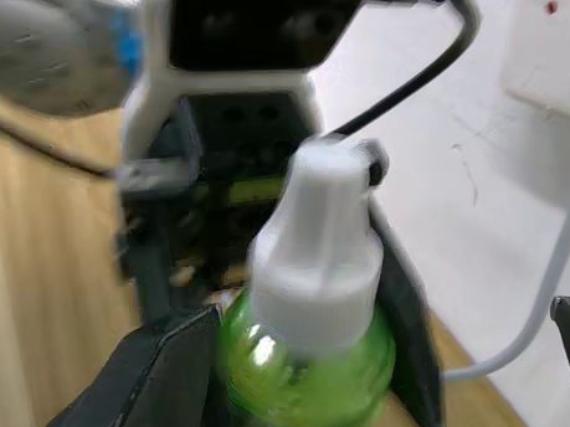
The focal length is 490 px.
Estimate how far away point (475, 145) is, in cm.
27.2
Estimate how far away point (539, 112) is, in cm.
22.6
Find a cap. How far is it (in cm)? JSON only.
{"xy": [319, 245], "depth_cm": 8.8}
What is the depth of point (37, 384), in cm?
24.4
